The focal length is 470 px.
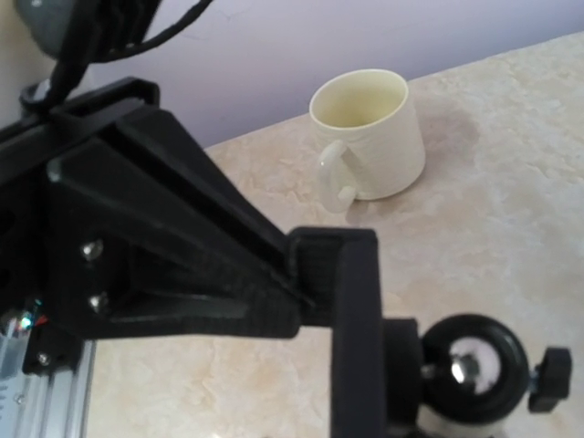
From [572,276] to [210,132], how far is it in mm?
464

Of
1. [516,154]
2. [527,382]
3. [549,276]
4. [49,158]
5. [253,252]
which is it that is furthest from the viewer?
[516,154]

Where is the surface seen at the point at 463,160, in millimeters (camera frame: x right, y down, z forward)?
(169, -57, 432)

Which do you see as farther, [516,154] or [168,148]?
[516,154]

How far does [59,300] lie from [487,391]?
0.418 ft

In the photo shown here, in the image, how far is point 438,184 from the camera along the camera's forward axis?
1.384ft

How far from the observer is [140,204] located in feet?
0.40

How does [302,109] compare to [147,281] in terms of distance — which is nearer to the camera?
[147,281]

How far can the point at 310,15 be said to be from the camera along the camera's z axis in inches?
20.35

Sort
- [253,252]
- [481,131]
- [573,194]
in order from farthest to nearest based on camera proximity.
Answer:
1. [481,131]
2. [573,194]
3. [253,252]

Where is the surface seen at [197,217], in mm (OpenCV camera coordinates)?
(-25, -1, 129)

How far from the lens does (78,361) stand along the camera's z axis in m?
0.41

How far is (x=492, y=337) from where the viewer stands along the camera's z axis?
9.6 centimetres

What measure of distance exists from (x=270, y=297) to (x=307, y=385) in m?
0.23

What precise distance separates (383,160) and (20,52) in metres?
0.32

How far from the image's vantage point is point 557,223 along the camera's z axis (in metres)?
0.35

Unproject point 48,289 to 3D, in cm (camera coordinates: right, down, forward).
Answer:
(-7.7, 2.3, 14.0)

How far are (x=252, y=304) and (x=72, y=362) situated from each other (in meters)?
0.36

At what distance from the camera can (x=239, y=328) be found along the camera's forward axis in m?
0.14

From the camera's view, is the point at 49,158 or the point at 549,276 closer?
the point at 49,158

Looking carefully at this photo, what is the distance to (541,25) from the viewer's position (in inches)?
21.54

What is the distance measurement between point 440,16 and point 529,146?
21.8cm

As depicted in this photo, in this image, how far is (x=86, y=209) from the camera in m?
0.12
